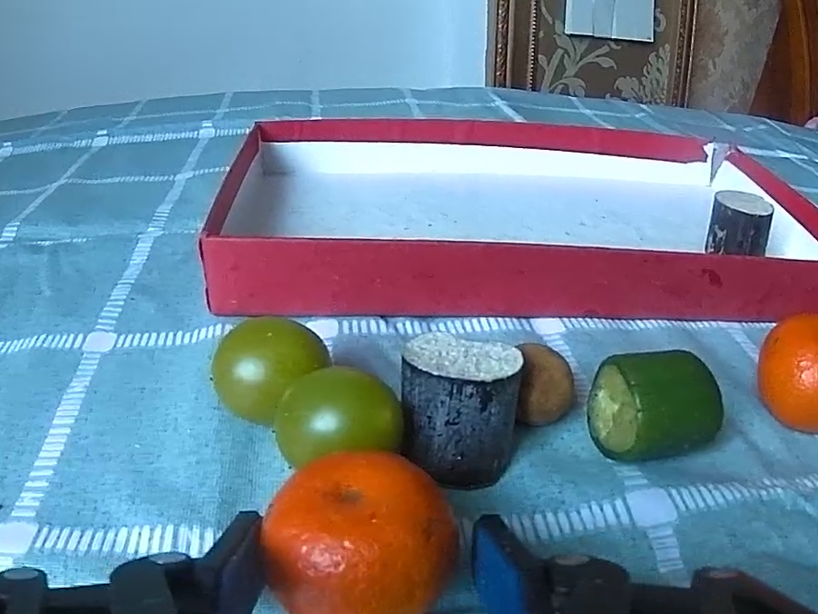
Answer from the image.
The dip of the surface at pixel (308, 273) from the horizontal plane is 84°.
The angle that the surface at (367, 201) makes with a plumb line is 89°.
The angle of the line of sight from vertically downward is 61°.
